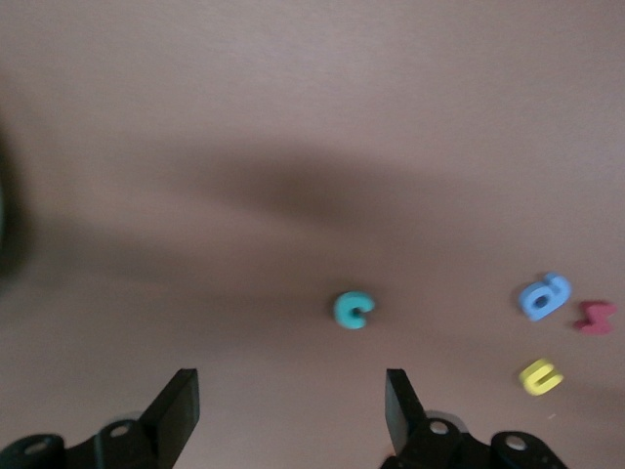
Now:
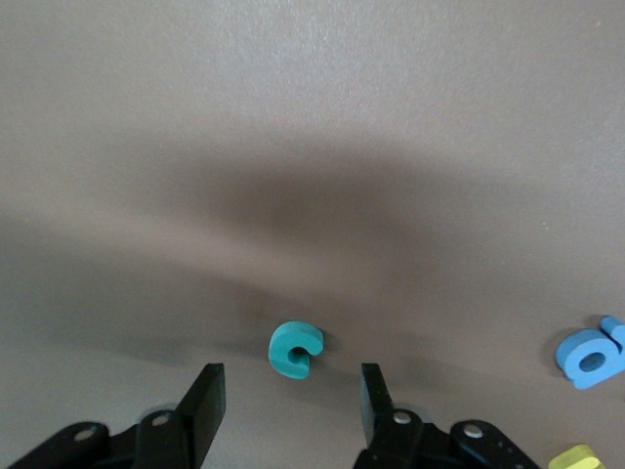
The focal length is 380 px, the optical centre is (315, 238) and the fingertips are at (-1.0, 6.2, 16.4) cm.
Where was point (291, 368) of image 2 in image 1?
[351, 321]
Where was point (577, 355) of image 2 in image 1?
[530, 299]
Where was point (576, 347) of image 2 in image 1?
[530, 294]
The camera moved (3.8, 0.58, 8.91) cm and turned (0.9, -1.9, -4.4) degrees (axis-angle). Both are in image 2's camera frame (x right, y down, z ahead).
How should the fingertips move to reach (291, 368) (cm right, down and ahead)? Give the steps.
In image 1: (351, 321)
Lens distortion: small
Corrected for the turn = (351, 321) rotated by (-0.9, 1.9, 4.4) degrees = (357, 331)
Shift in x = 357 - 291 = 66 px
Pixels from centre = 357 - 315 = 42 px
Depth = (focal length * move right - pixels from centre * move ahead) / shift = (380 * 3.8 - 42 * 8.91) / 66 = (1444 - 374.22) / 66 = 1069.78 / 66 = 16.2 cm
Right of the camera = (x - centre x) * depth / focal length = (291 - 315) * 16.2 / 380 = -1.0 cm
Down from the camera = (y - centre y) * depth / focal length = (368 - 238) * 16.2 / 380 = 5.5 cm
Offset = (right, down, depth) - fingertips = (-1.0, 5.5, 16.2) - (-1.0, 6.2, 16.4) = (0.0, -0.7, -0.2) cm
Between the fingers? yes
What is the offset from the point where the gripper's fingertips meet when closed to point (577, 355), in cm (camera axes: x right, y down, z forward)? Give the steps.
In image 1: (530, 299)
Lens distortion: small
Corrected for the turn = (530, 299) rotated by (-0.9, 1.9, 4.4) degrees = (542, 324)
Shift in x = 542 - 577 = -35 px
Pixels from centre = 542 - 315 = 227 px
Depth = (focal length * move right - pixels from centre * move ahead) / shift = (380 * 3.8 - 227 * 8.91) / (-35) = (1444 - 2022.57) / (-35) = -578.57 / (-35) = 16.5 cm
Right of the camera ~ 11.5 cm
Down from the camera ~ 5.2 cm
Offset = (right, down, depth) - fingertips = (11.5, 5.2, 16.5) - (-1.0, 6.2, 16.4) = (12.5, -1.0, 0.1) cm
Between the fingers? no
